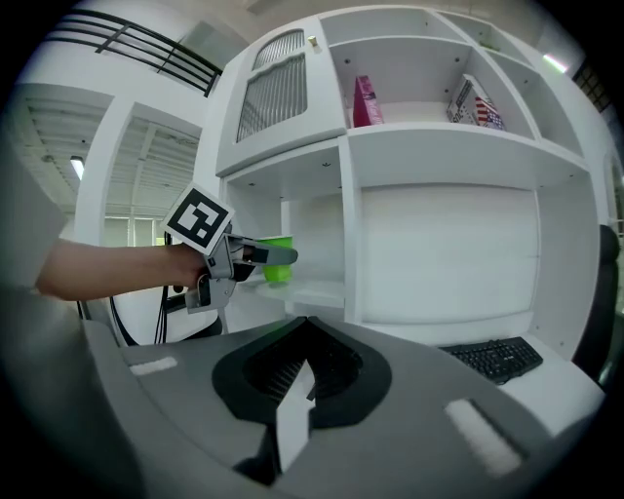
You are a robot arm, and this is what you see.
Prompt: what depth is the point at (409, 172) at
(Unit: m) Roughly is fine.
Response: About 0.29 metres.

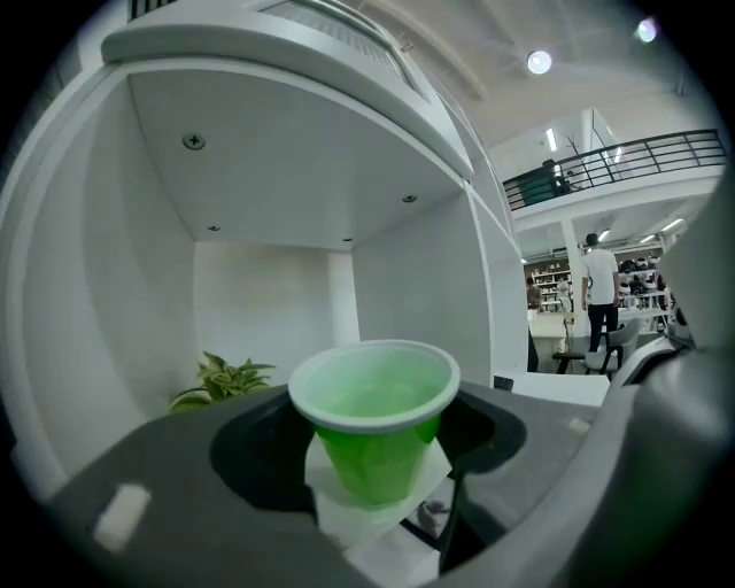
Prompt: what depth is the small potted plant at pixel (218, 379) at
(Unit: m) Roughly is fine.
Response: About 0.10 metres.

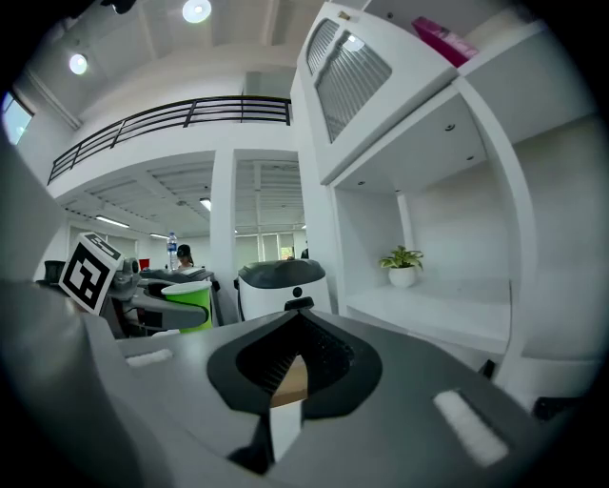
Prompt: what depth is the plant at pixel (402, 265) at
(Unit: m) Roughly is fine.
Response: About 0.26 metres.

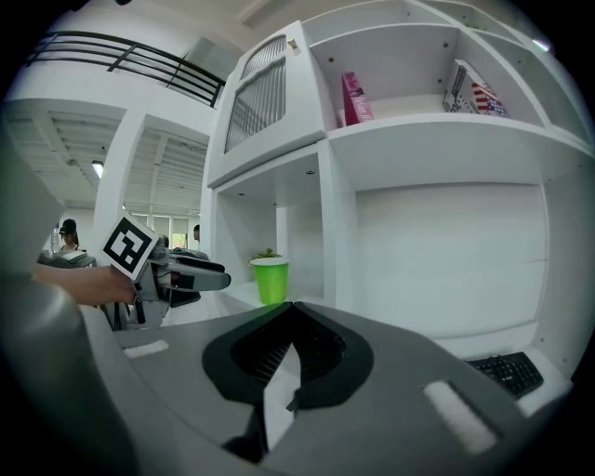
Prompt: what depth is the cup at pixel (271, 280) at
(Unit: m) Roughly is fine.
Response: About 0.23 metres.

